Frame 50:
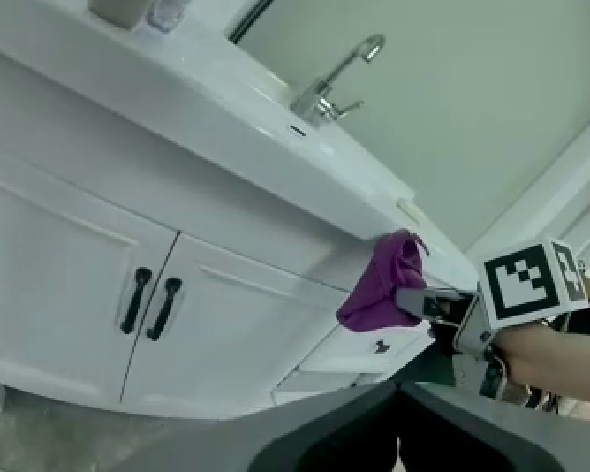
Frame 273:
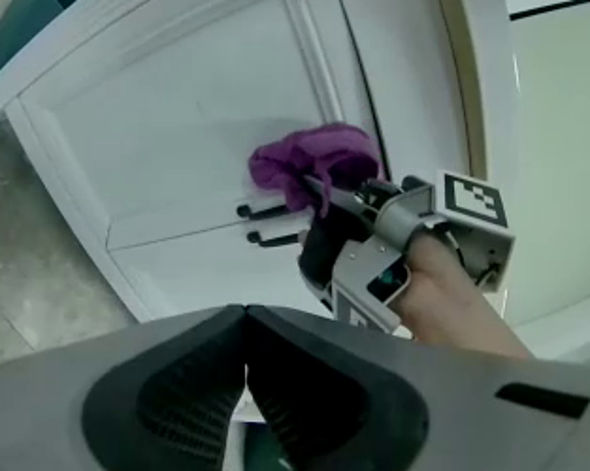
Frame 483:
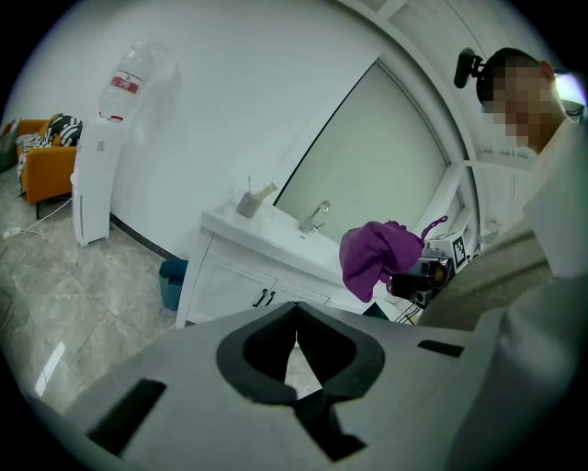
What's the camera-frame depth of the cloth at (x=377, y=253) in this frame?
18.7 cm
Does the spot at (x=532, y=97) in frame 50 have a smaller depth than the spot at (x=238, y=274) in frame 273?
no
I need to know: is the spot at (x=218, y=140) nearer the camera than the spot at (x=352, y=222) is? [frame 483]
yes
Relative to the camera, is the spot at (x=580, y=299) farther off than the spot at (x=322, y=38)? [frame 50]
no
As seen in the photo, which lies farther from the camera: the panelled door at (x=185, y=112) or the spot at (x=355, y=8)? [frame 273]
the panelled door at (x=185, y=112)
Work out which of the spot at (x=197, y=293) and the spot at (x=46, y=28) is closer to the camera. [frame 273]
the spot at (x=46, y=28)
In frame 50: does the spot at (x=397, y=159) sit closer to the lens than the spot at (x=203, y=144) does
no
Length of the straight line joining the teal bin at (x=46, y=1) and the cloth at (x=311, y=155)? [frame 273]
47.7 cm
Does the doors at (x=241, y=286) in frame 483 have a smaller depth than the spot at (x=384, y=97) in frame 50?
yes
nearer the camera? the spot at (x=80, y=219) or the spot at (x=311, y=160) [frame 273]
the spot at (x=311, y=160)
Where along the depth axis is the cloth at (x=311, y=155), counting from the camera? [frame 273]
27.6 cm
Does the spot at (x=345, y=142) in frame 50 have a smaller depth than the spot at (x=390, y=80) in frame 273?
no
